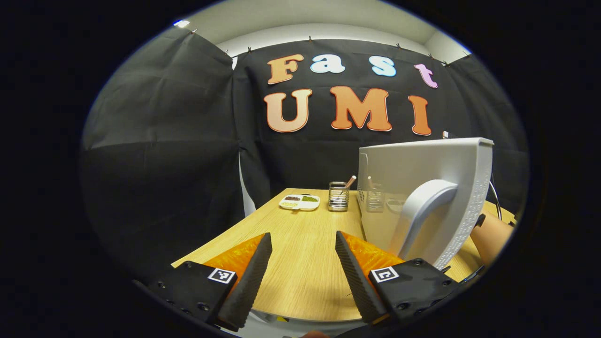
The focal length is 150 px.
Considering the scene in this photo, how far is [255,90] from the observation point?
35.68 inches

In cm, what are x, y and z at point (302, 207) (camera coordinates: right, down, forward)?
(0.7, 16.0, 55.9)

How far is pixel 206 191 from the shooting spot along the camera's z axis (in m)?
0.69

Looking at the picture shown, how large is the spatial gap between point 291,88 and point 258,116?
317mm

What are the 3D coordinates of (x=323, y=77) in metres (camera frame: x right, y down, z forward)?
(0.150, -0.693, 0.798)

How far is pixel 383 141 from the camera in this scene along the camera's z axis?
31.41 inches

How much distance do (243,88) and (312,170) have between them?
2.797 feet

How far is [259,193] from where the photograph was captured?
3.546 ft

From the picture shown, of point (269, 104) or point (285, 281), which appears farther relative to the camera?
point (269, 104)

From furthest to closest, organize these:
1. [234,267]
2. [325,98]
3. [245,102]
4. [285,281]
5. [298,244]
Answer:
[245,102], [325,98], [298,244], [285,281], [234,267]

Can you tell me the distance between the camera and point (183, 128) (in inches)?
21.29

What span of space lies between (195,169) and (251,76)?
0.86m

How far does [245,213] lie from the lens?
3.474ft

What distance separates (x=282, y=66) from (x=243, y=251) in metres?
1.20

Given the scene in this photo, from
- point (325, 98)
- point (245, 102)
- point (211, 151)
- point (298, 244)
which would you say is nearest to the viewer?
point (298, 244)

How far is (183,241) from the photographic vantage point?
19.65 inches

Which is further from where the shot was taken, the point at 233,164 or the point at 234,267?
the point at 233,164

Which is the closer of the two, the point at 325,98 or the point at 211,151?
the point at 211,151

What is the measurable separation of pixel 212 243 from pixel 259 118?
909mm

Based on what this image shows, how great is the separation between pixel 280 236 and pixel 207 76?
1063 mm

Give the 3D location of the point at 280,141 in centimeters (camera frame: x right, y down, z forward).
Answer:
(-13.0, -21.8, 93.7)

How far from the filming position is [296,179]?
98.5cm

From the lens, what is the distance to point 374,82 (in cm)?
73.1
